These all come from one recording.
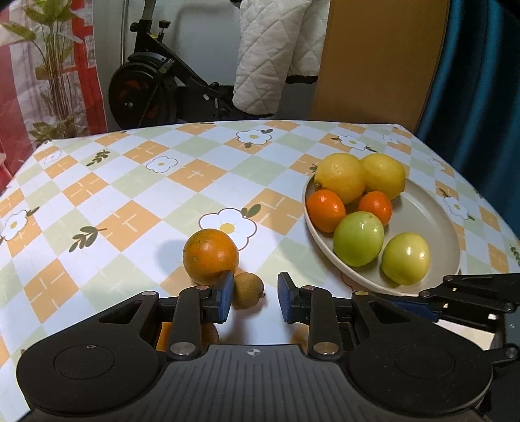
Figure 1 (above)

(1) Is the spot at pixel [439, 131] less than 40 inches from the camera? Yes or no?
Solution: Yes.
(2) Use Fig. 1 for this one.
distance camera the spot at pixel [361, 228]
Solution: 7 inches.
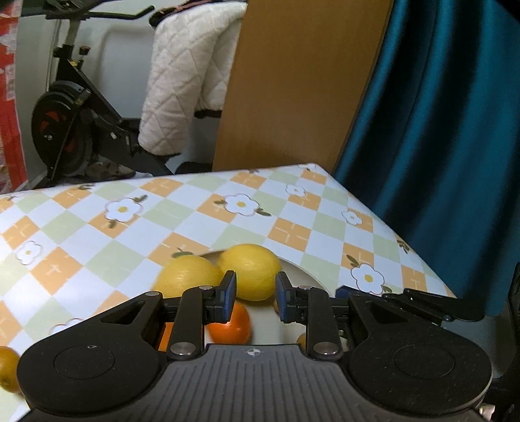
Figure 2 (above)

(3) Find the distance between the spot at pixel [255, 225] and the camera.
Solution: 14 inches.
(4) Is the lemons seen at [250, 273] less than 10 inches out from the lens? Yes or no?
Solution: Yes.
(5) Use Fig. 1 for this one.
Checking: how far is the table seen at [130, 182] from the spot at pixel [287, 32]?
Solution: 25 inches.
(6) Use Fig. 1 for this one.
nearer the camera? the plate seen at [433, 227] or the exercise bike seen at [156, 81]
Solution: The plate.
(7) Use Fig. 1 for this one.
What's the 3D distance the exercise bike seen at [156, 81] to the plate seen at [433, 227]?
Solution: 45 inches.
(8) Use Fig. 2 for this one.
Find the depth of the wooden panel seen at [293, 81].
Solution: 18 inches.
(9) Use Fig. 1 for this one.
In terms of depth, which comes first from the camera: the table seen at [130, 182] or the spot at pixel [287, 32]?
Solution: The table seen at [130, 182].
